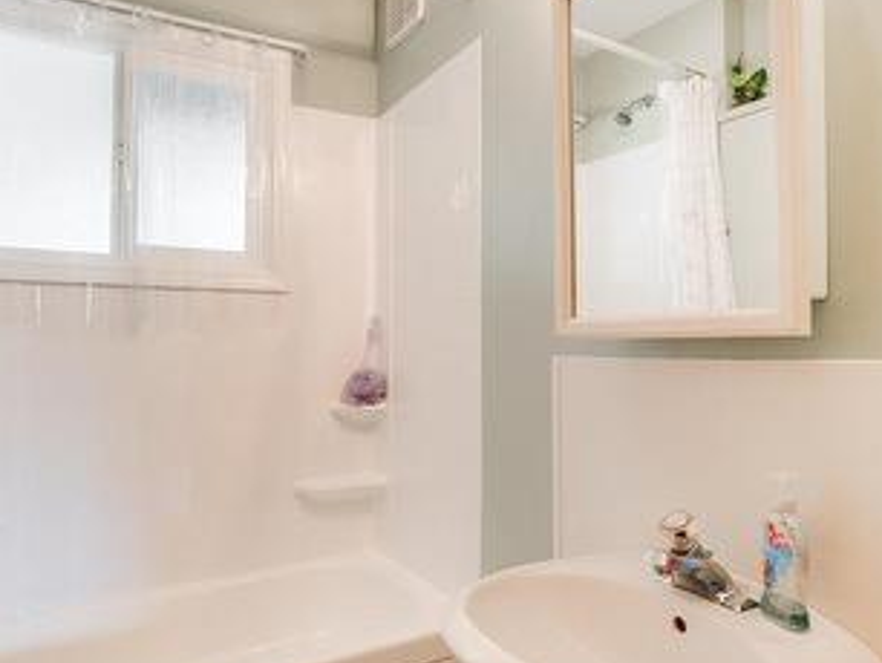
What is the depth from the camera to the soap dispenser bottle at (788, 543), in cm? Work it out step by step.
Edges: (779, 475), (790, 630)
True size across the view ≈ 23.4 cm
Size in pixels = √((790 − 779)² + (630 − 475)²) = 155 px
Focal length ≈ 640 px
Distance = focal length × true size ÷ size in pixels = 640 × 23.4 ÷ 155 = 96.6 cm
